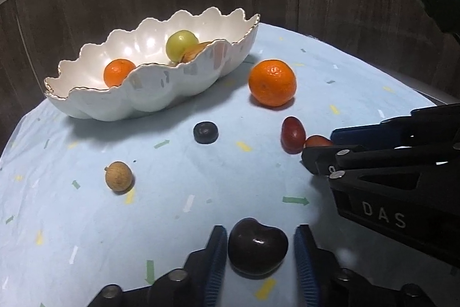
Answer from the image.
The width of the dark cherry at (258, 247) is 28 mm.
In camera coordinates, the white bowl at (157, 83) has a depth of 161 mm.
The distance separating the dark cherry at (258, 247) and the white bowl at (157, 83) is roughly 144 mm.
The range from the camera to the dark cherry at (258, 247) is 103 mm.
